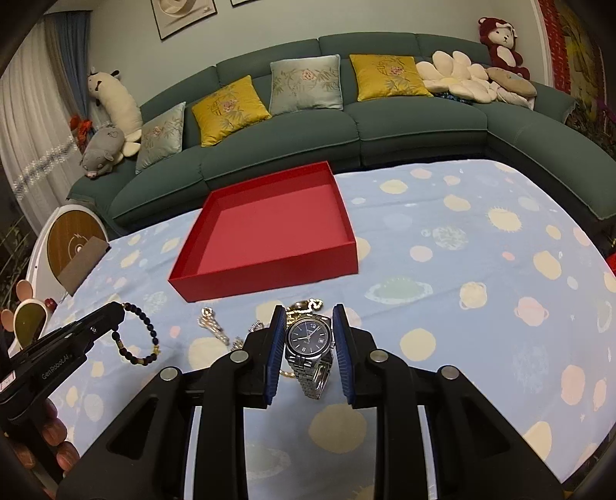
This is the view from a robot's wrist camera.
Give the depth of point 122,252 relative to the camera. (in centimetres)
47.3 cm.
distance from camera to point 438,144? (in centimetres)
85.9 cm.
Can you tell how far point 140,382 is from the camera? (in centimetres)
21.1 cm.
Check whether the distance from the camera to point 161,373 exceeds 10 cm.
No.
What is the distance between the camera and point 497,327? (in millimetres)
174 mm.
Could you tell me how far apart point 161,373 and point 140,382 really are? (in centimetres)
25.3 cm.
